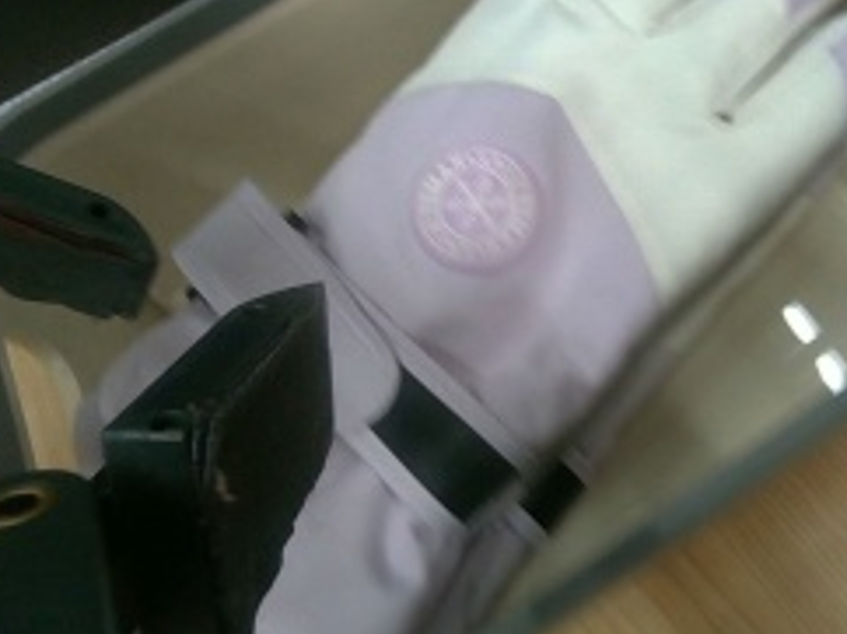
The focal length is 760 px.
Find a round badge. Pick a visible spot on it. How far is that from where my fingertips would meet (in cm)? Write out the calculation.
Where the fingertips would meet: pixel (579, 359), depth ≈ 11.2 cm
Round badge: pixel (477, 190), depth ≈ 17.4 cm
Forward = object depth − fingertip depth = 17.4 − 11.2 = 6.2 cm
Right of the fingertips ≈ -1.8 cm
Down from the fingertips ≈ -3.4 cm
Straight-line distance = √(forward² + right² + down²) = √(6.2² + (-1.8)² + (-3.4)²) = 7.3 cm
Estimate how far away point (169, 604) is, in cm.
6.8
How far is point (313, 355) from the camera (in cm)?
9.1
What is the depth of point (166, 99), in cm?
22.6
